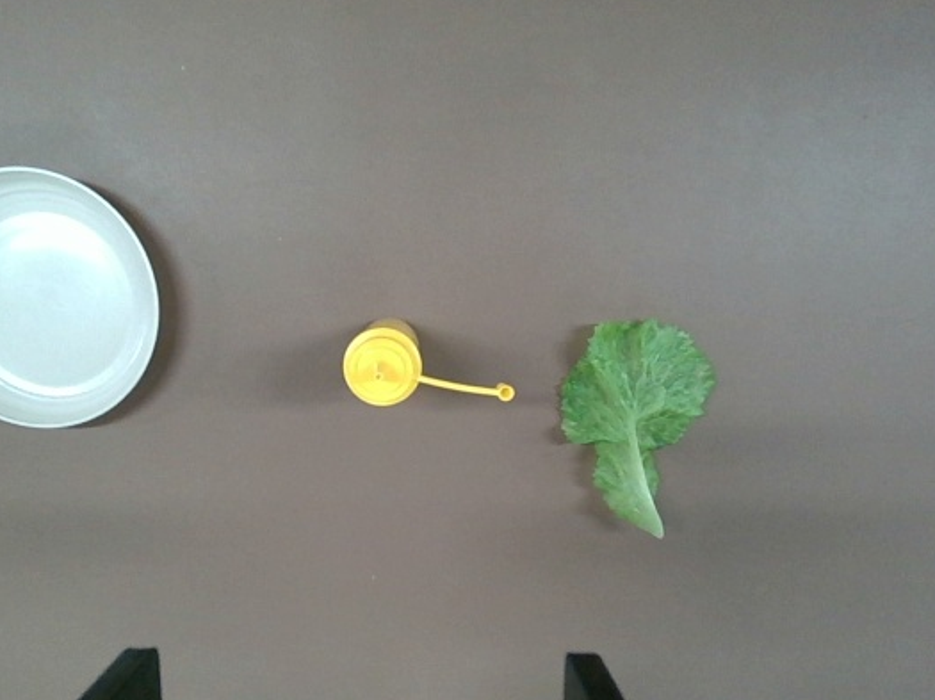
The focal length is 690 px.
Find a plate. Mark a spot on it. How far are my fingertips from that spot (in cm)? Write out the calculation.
Where the fingertips would meet: at (369, 669), depth ≈ 16.4 cm
Plate: at (31, 303), depth ≈ 54.6 cm
Ahead = object depth − fingertip depth = 54.6 − 16.4 = 38.2 cm
Right of the fingertips ≈ -29.5 cm
Down from the fingertips ≈ -15.1 cm
Straight-line distance = √(ahead² + right² + down²) = √(38.2² + (-29.5)² + (-15.1)²) = 50.6 cm
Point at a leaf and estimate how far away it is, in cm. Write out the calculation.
Pixel: (642, 383)
Edges: (601, 490), (660, 323)
Apparent span = √((660 − 601)² + (490 − 323)²) = 177 px
Real span ≈ 14.0 cm
Depth = focal length × real span / apparent span = 690 × 14.0 / 177 = 54.6 cm
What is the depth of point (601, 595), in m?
0.600
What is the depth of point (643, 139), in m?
0.520
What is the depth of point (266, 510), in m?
0.588
